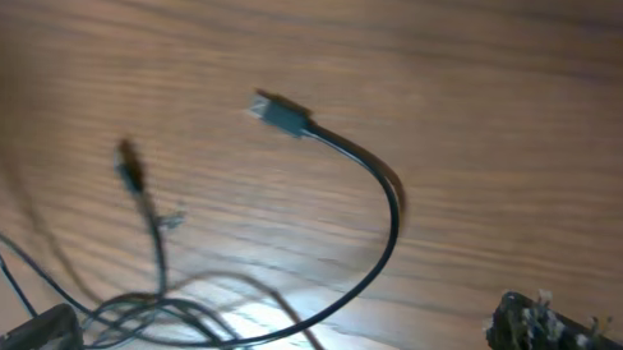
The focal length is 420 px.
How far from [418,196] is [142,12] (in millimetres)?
217

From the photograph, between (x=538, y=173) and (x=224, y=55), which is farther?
(x=224, y=55)

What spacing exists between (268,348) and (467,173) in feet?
0.55

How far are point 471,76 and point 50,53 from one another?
0.29m

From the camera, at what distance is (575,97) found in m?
0.24

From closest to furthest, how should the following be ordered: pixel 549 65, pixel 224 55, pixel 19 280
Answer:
pixel 549 65 → pixel 224 55 → pixel 19 280

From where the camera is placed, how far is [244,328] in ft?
0.90

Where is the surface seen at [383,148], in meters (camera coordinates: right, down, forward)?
(0.042, -0.015, 0.254)

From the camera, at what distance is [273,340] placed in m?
0.27

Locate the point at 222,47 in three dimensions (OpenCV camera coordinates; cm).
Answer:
(-5.8, -8.2, 26.7)

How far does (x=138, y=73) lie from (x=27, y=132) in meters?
0.10

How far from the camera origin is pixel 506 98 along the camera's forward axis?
0.795ft

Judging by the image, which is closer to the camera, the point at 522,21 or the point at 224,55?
the point at 522,21

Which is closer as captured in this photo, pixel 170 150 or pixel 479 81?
pixel 479 81

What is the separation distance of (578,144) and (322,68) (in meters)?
0.15

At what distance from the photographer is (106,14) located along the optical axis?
279 millimetres

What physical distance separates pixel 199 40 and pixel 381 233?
170mm

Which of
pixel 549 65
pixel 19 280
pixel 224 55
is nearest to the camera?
pixel 549 65

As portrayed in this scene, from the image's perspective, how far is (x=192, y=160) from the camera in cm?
27.4

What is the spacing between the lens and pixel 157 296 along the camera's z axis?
284 mm

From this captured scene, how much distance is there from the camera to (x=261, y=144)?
0.27 meters

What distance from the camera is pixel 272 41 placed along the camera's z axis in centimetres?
26.1

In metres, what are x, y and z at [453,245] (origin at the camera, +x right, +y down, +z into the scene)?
(0.083, 0.042, 0.251)
